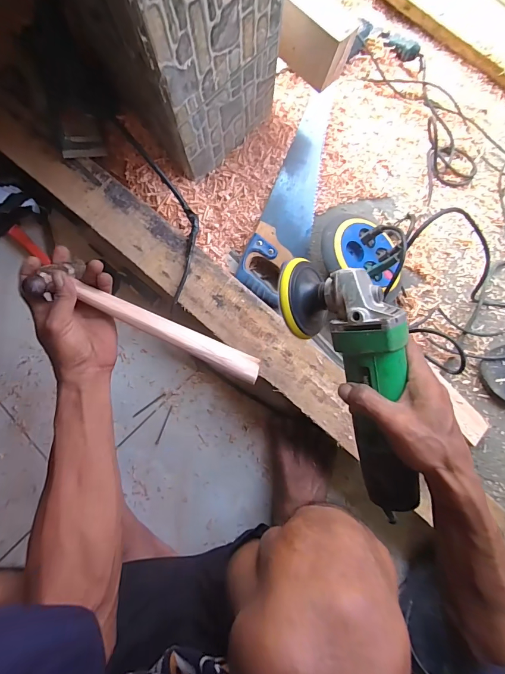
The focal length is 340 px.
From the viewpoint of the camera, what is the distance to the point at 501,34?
81.5cm

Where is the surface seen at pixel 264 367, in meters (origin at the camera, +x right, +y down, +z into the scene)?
(0.017, 0.044, 0.544)

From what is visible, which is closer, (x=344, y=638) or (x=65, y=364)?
(x=344, y=638)

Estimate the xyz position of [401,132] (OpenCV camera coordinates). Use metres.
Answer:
(0.319, -0.446, 0.716)

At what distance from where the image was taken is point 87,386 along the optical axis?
376 millimetres

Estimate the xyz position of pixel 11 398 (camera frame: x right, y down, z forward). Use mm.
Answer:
(-443, 108, 613)

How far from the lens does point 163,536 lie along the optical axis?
2.005 feet

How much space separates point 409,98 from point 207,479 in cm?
90.0

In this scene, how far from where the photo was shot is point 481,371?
62.9 cm

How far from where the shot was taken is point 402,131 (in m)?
0.715

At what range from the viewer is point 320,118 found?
0.648 m

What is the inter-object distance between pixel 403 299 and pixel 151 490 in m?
0.566

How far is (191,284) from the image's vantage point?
54.1 cm

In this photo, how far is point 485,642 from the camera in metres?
0.320

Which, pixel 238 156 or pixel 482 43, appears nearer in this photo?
pixel 238 156

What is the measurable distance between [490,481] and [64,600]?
0.656 m

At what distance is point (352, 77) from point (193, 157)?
46.3 cm

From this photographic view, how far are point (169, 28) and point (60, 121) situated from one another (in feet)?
0.923

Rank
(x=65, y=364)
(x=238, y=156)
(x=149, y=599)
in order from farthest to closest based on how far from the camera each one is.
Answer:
(x=238, y=156), (x=149, y=599), (x=65, y=364)

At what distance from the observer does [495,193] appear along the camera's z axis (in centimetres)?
72.9

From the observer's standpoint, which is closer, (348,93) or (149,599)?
(149,599)

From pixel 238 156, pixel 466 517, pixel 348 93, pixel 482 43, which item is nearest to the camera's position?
pixel 466 517

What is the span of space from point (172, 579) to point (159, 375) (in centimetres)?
29.9
